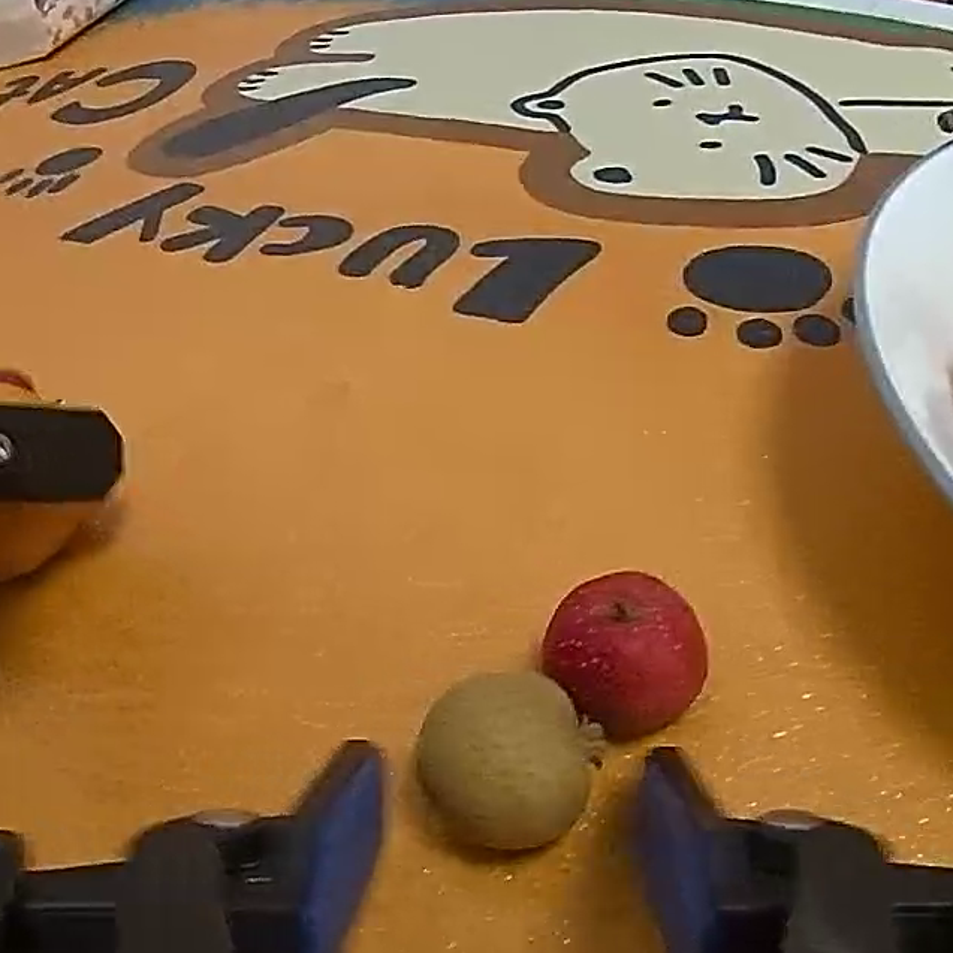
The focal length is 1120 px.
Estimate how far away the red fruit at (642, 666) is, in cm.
17.9
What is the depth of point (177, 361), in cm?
28.2
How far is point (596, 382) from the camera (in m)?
0.250
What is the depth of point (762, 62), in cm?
37.8
